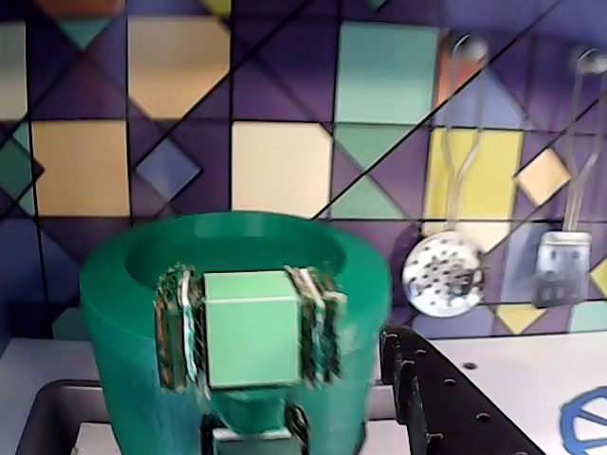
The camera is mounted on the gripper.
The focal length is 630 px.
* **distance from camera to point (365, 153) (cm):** 35.2
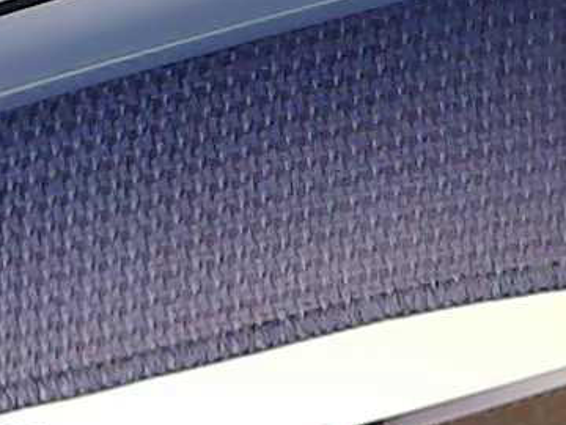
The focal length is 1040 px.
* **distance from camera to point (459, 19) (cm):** 32.5
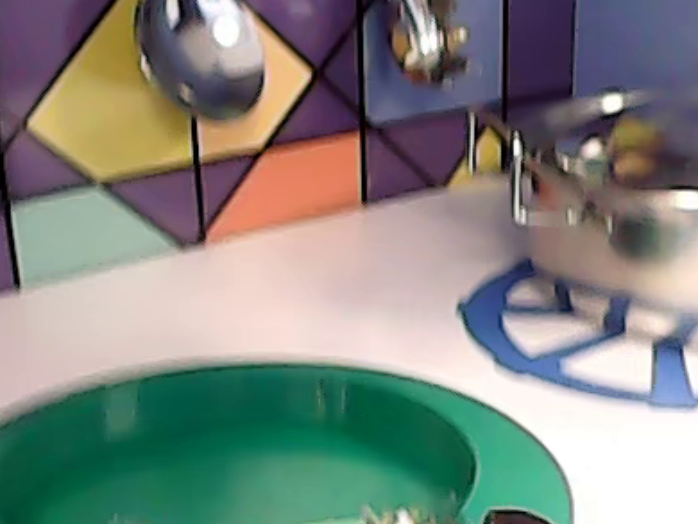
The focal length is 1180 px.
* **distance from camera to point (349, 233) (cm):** 36.1
